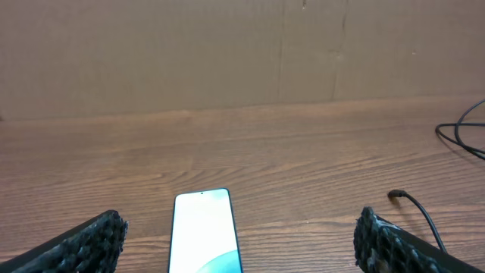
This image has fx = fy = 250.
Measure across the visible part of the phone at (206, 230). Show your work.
True span ≈ 7.6 cm
Endpoints: (172, 230), (235, 230)
Apparent span = 235 − 172 = 63 px
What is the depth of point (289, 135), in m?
0.499
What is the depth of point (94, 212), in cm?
33.3
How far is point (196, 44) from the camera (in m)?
0.557
